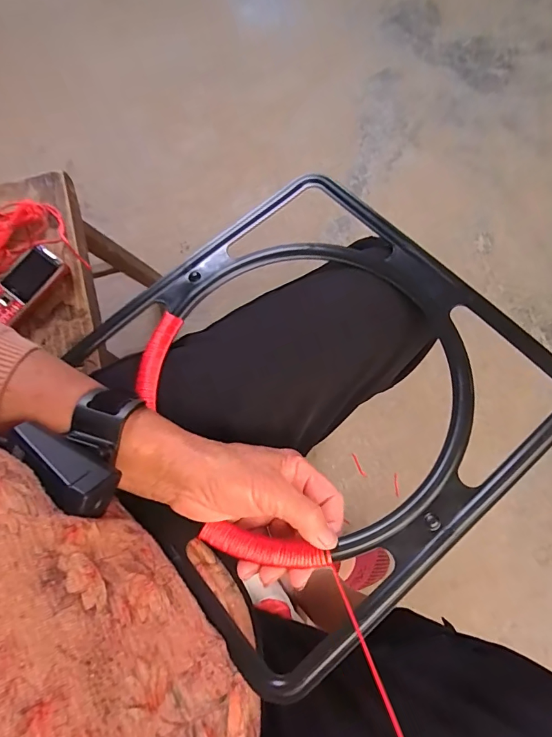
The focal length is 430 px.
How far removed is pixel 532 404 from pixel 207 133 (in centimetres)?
95.1

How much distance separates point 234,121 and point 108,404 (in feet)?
3.198

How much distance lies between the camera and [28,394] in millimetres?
298

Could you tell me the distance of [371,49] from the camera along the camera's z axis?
3.663ft

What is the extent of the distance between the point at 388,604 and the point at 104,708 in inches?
6.86

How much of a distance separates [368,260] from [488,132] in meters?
0.890

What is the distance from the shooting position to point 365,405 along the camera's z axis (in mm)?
884

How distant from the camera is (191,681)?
23.8cm

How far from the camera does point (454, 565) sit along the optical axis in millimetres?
791

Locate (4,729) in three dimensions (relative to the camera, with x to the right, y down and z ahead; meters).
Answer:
(-0.102, 0.137, 0.157)

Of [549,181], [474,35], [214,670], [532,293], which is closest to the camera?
[214,670]

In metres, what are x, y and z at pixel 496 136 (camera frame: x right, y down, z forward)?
(0.523, -0.537, 1.018)

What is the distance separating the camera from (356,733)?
1.042 feet

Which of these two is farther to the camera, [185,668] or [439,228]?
[439,228]

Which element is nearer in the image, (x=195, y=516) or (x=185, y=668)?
(x=185, y=668)

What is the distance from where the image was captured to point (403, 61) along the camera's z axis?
3.568 feet

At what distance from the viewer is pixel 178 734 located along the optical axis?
0.695 feet

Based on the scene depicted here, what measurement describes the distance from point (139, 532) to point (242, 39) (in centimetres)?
126.5

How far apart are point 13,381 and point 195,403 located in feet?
0.413

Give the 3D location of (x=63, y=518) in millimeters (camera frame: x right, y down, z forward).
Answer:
(-112, 81, 228)

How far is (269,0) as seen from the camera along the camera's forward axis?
148.3 centimetres

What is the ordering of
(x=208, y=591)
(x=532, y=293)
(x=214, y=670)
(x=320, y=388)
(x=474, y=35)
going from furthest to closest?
(x=474, y=35) → (x=532, y=293) → (x=320, y=388) → (x=208, y=591) → (x=214, y=670)

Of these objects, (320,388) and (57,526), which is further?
(320,388)
